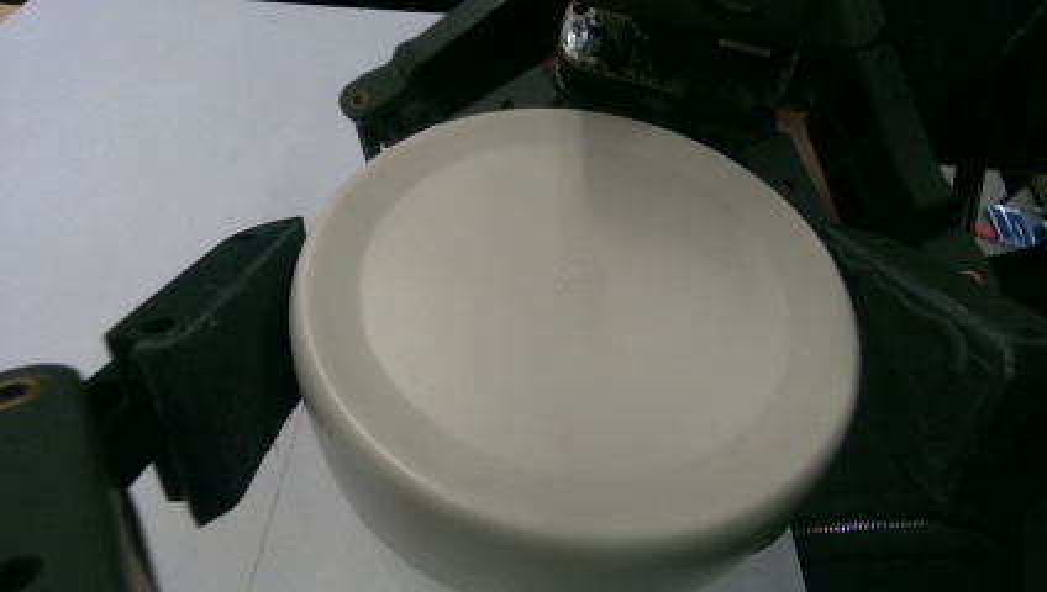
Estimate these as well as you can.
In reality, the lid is 7.6 cm wide.
